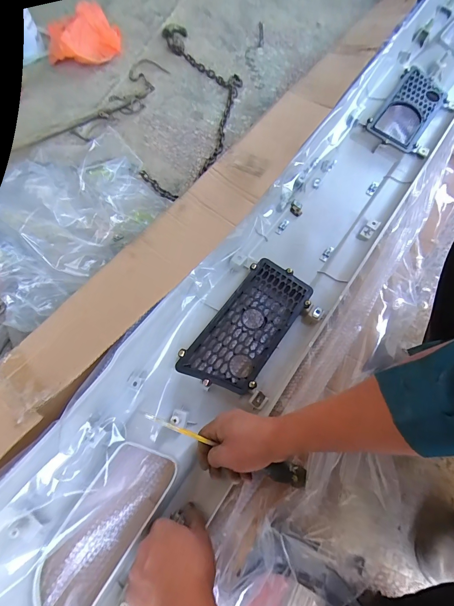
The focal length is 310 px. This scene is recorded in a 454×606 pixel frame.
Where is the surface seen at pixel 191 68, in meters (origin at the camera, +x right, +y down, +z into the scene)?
(-0.110, -0.724, 0.954)

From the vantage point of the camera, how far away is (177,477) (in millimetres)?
464

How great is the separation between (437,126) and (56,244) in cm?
93.0

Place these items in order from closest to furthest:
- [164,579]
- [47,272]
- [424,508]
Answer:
[164,579] < [424,508] < [47,272]

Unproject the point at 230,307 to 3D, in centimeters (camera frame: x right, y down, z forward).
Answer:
(0.7, 0.9, 56.9)

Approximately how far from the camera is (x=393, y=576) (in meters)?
0.502

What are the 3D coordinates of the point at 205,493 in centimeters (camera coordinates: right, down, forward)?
(-3.2, 28.9, 46.9)

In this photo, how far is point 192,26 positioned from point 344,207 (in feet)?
2.976

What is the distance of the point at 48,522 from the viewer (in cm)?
43.2

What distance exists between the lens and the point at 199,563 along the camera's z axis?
1.181 feet

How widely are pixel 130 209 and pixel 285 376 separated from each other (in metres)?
0.526

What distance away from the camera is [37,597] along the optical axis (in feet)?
1.286

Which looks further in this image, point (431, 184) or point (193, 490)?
point (431, 184)

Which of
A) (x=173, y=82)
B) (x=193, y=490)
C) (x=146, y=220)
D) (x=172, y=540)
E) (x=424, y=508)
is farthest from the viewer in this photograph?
(x=173, y=82)

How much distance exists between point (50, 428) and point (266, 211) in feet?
1.725

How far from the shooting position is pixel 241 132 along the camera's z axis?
2.830ft

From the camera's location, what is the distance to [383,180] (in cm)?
74.3

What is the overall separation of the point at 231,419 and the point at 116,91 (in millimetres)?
970

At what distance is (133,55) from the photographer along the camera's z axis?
0.970 metres

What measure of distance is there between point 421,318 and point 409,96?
0.558 meters

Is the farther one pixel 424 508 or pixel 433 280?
pixel 433 280

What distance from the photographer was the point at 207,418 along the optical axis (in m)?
0.519
